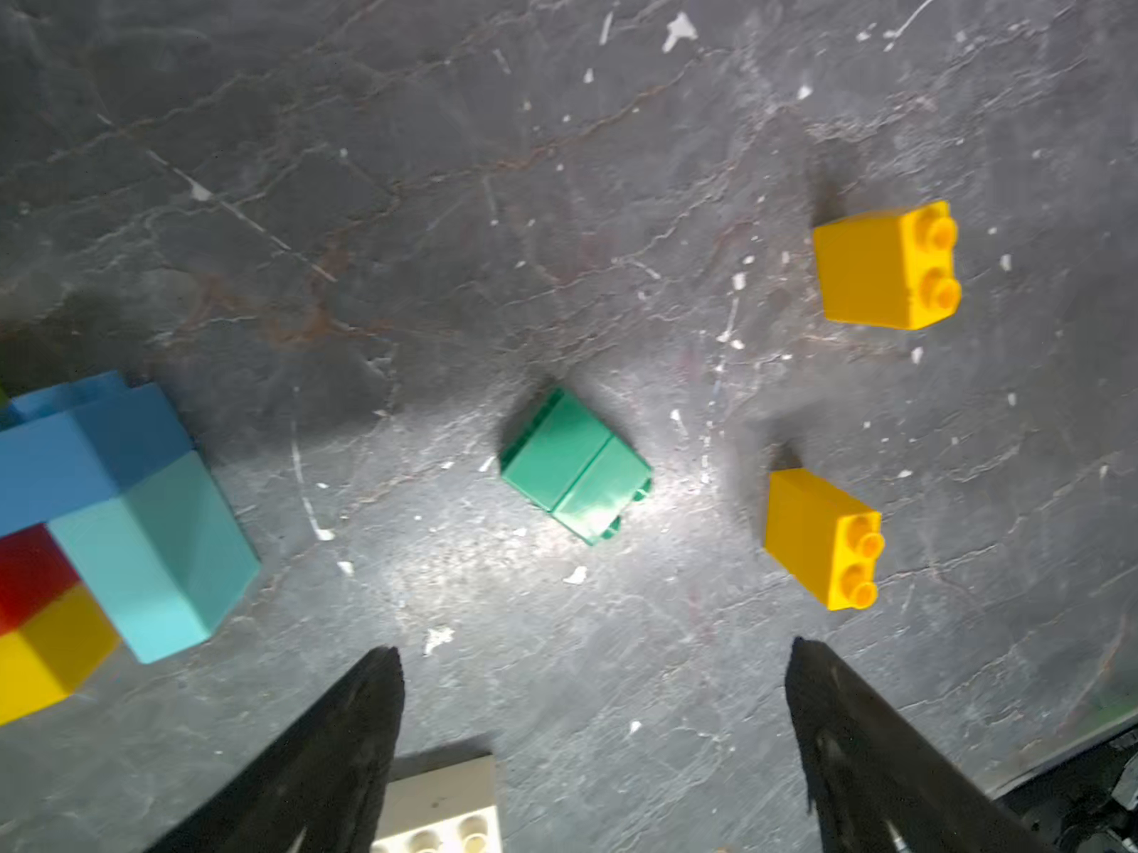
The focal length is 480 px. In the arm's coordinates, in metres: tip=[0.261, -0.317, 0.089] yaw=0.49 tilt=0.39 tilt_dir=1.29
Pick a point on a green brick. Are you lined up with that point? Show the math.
Green brick: at (577, 465)
Spot straight below the gripper: (539, 522)
Offset right in the picture ≈ 0.009 m
Offset up in the picture ≈ 0.023 m
Picture right, in the arm's axes = (cos(yaw), sin(yaw)) = (cos(0.49), sin(0.49)) = (0.882, 0.471)
Picture up, in the arm's axes = (-sin(yaw), cos(yaw)) = (-0.471, 0.882)
Move = offset right × picture right + offset up × picture up = 0.009 × (0.882, 0.471) + 0.023 × (-0.471, 0.882) = (-0.003, 0.025) m
Goal = tip + move = (0.261, -0.317) + (-0.003, 0.025) = (0.258, -0.292) m
Distance to move = √((-0.003)² + 0.025²) = 0.025 m
Lined up (within 0.02 m)? 0.025 ≥ 0.02, so no
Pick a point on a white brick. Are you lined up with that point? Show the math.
White brick: at (445, 809)
Spot straight below the gripper: (539, 522)
Offset right in the picture ≈ -0.036 m
Offset up in the picture ≈ -0.089 m
Picture right, in the arm's axes = (cos(yaw), sin(yaw)) = (cos(0.49), sin(0.49)) = (0.882, 0.471)
Picture up, in the arm's axes = (-sin(yaw), cos(yaw)) = (-0.471, 0.882)
Move = offset right × picture right + offset up × picture up = -0.036 × (0.882, 0.471) + (-0.089) × (-0.471, 0.882) = (0.010, -0.095) m
Goal = tip + move = (0.261, -0.317) + (0.010, -0.095) = (0.271, -0.412) m
Distance to move = √(0.010² + (-0.095)²) = 0.096 m
Lined up (within 0.02 m)? 0.096 ≥ 0.02, so no
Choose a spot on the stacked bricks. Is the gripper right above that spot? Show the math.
Stacked bricks: at (64, 473)
Spot straight below the gripper: (539, 522)
Offset right in the picture ≈ -0.106 m
Offset up in the picture ≈ 0.036 m
Picture right, in the arm's axes = (cos(yaw), sin(yaw)) = (cos(0.49), sin(0.49)) = (0.882, 0.471)
Picture up, in the arm's axes = (-sin(yaw), cos(yaw)) = (-0.471, 0.882)
Move = offset right × picture right + offset up × picture up = -0.106 × (0.882, 0.471) + 0.036 × (-0.471, 0.882) = (-0.110, -0.018) m
Goal = tip + move = (0.261, -0.317) + (-0.110, -0.018) = (0.151, -0.335) m
Distance to move = √((-0.110)² + (-0.018)²) = 0.111 m
Lined up (within 0.02 m)? 0.111 ≥ 0.02, so no
